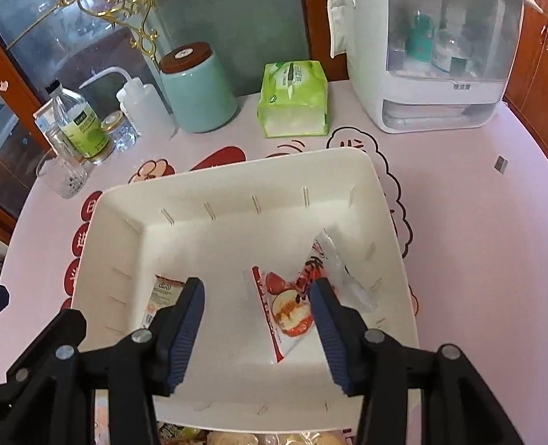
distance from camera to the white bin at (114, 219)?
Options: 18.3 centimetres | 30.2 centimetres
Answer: 30.2 centimetres
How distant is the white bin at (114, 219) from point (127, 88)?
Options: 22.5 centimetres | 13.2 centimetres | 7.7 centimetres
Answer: 22.5 centimetres
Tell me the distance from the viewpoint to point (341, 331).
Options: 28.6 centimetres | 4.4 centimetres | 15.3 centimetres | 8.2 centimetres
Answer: 8.2 centimetres
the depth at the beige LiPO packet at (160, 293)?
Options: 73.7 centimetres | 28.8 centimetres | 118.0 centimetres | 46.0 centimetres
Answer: 28.8 centimetres
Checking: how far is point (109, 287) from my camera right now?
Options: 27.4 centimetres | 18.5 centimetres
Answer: 27.4 centimetres
